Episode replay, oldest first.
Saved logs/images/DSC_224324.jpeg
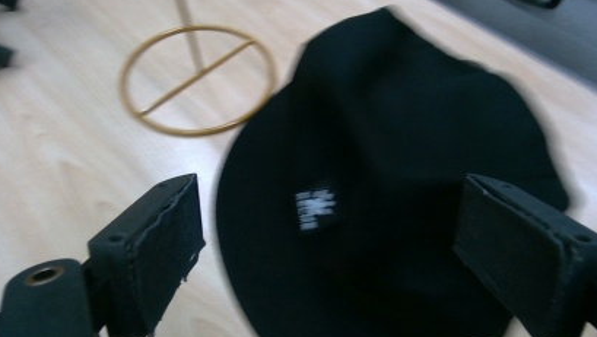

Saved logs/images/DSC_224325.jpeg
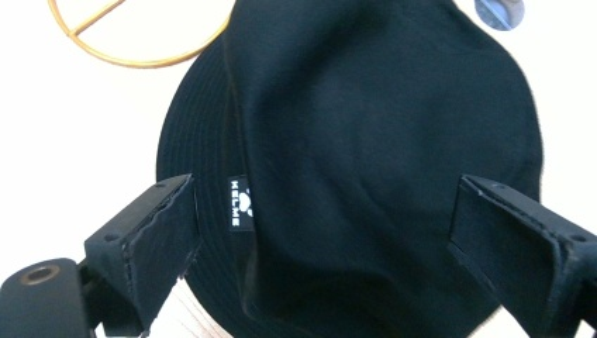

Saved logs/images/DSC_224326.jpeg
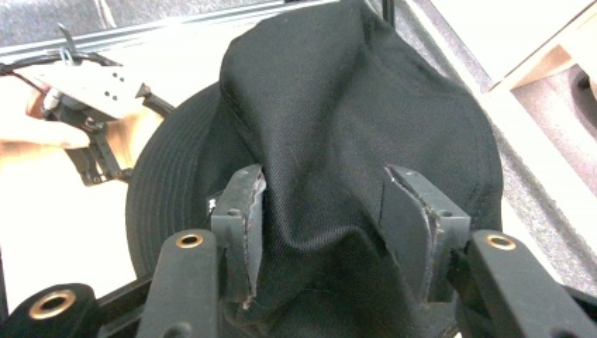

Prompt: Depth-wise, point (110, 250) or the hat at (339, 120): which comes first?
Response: hat at (339, 120)

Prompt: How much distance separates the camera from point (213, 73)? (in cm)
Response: 45.5

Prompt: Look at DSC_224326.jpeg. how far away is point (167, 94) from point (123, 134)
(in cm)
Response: 8.2

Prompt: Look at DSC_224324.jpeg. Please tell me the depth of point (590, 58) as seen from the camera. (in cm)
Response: 133.1

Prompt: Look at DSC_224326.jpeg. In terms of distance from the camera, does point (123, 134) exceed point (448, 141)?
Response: Yes.

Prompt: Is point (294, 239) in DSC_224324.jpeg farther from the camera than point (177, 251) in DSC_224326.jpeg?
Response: Yes.

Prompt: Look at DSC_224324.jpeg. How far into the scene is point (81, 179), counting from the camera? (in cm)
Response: 27.6

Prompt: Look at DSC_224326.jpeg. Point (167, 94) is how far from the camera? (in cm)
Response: 42.7

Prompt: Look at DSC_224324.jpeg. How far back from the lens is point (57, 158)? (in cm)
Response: 28.5

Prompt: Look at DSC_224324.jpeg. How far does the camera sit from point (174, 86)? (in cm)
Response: 33.4

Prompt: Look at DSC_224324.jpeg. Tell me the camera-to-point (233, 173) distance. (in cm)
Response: 28.4

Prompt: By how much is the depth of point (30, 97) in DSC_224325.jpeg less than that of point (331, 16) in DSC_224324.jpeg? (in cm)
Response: 17.0

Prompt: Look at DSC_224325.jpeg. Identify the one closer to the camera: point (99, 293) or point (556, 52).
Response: point (99, 293)

